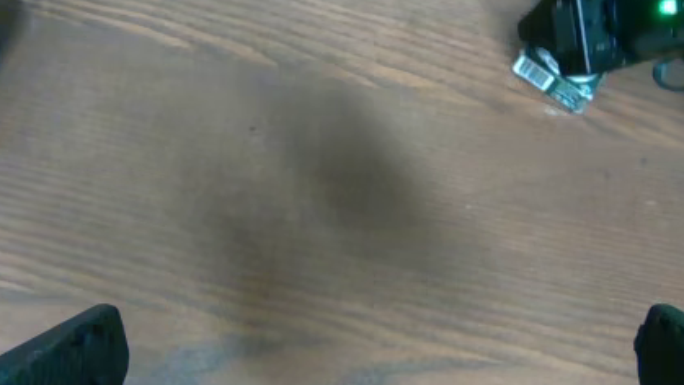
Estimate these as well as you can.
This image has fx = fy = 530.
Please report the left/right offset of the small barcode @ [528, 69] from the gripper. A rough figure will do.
0.12 metres to the right.
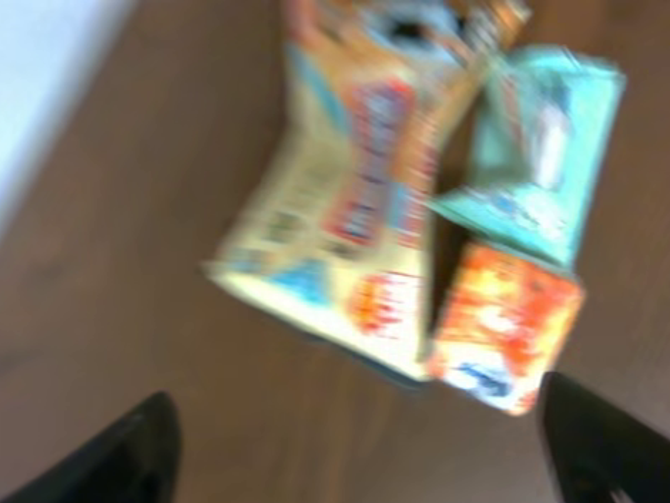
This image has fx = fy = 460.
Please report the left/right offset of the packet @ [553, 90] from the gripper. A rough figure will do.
0.10 metres to the right.
